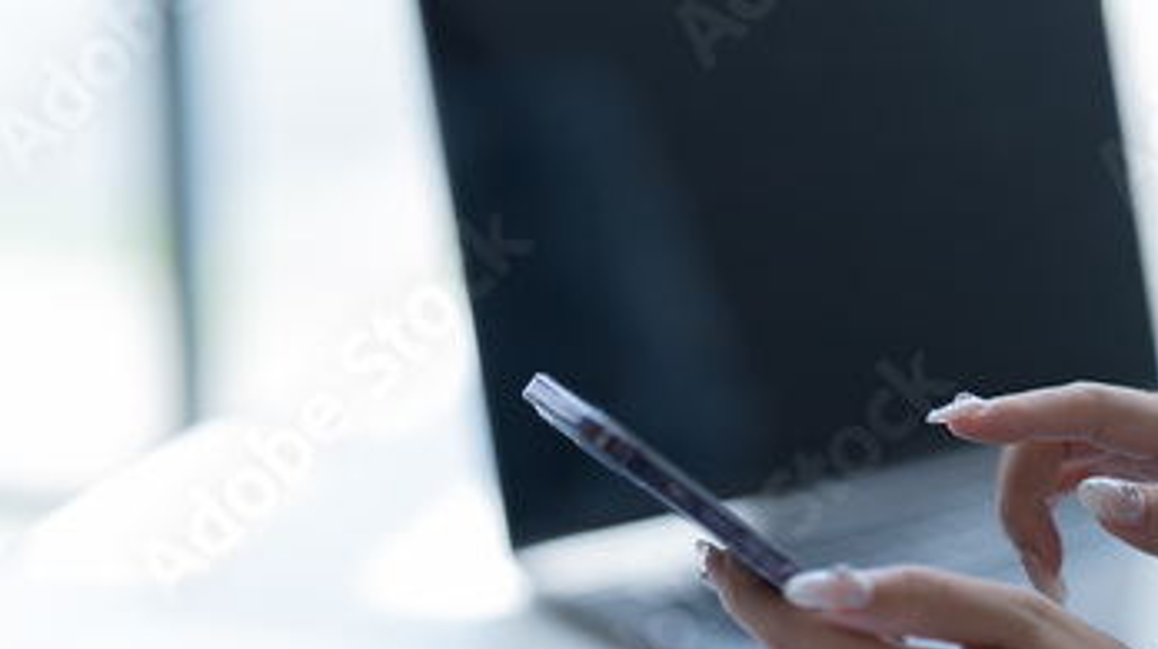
1. Depth to the smartphone @ (657,477), please. Roughly is fine.
Approximately 74 centimetres
